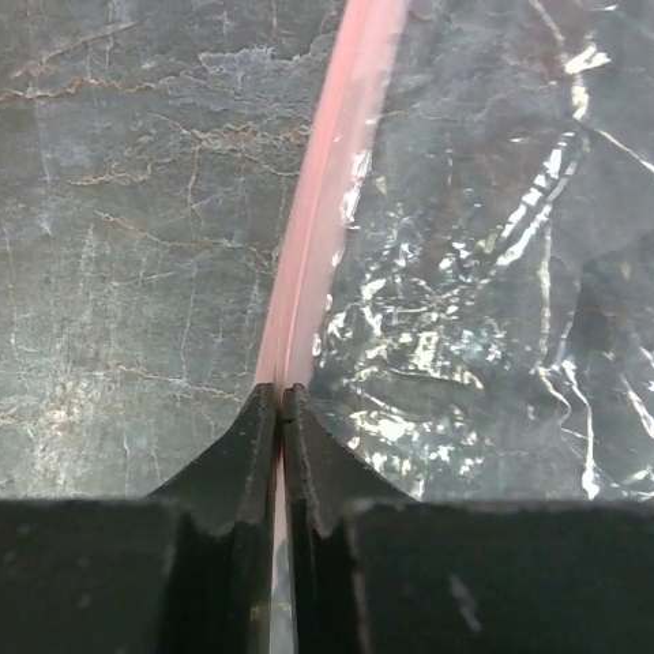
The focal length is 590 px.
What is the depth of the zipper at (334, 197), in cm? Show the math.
Physical span: about 1.7 cm
Opposite edges: (296, 188), (356, 203)
Apparent span = sqrt((356 - 296)^2 + (203 - 188)^2) = 62 px
Depth = focal length * physical span / apparent span = 590 * 1.7 / 62 = 16.2 cm
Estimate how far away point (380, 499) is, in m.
0.079
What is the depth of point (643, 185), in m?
0.164
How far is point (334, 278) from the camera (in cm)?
16.2
